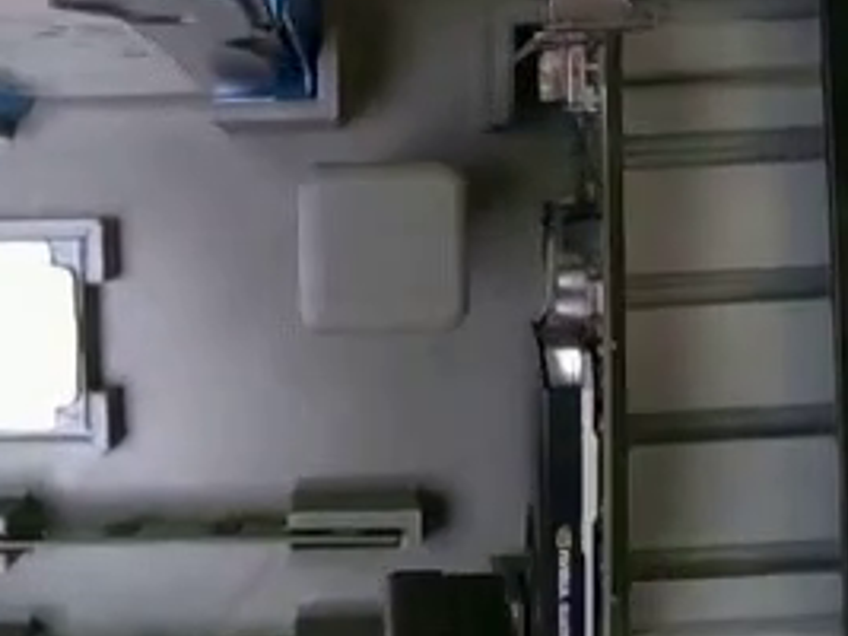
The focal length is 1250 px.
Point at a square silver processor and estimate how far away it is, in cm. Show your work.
Location: (4, 290)
Endpoints: (11, 224), (16, 437)
Size in pixels = sqrt((16 - 11)**2 + (437 - 224)**2) = 213 px
True size ~ 5.8 cm
Distance from the camera = focal length * true size / size in pixels = 1250 * 5.8 / 213 = 34.0 cm
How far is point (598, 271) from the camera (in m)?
0.28
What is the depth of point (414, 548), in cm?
35.0
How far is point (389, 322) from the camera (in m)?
0.21
